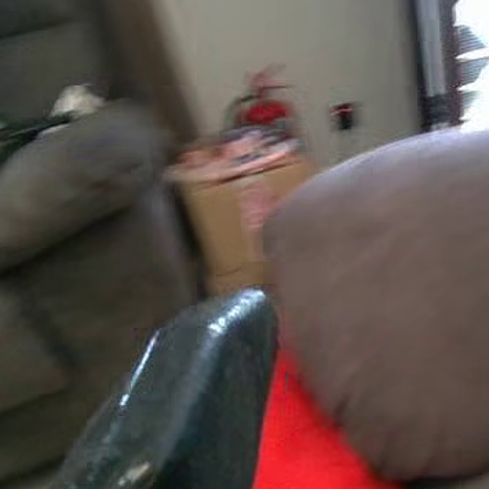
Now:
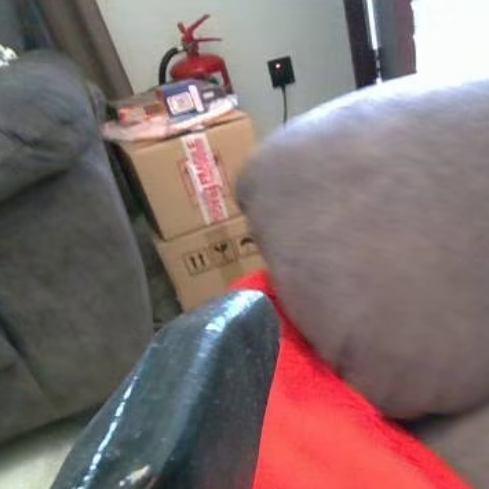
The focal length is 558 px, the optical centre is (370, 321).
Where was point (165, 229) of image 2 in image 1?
[217, 265]
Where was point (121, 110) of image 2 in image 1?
[188, 154]
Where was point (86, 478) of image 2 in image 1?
on the gripper
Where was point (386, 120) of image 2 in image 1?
[403, 176]
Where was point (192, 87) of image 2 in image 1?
[255, 132]
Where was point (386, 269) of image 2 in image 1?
[387, 325]
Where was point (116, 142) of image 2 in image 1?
[178, 184]
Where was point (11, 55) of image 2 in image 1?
[99, 103]
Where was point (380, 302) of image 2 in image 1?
[380, 358]
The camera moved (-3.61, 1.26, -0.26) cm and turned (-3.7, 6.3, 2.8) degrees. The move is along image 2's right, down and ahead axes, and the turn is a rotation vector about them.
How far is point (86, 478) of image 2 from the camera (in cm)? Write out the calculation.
Same point in image 1: it moves with the camera, so can't triangulate
Depth ≈ 5.6 cm
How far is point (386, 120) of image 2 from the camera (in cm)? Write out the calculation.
Same point in image 1: (403, 176)
Lens distortion: small
Corrected for the turn = (403, 176) rotated by (3.7, -6.3, -2.8) degrees = (333, 137)
Disparity in x = 333 - 386 = -53 px
Pixels from centre = 333 - 370 = -37 px
Depth = (focal length × move right - pixels from centre × move ahead) / disparity = (558 × (-3.61) - (-37) × (-0.26)) / (-53) = (-2014.38 - 9.62) / (-53) = -2024 / (-53) = 38.2 cm
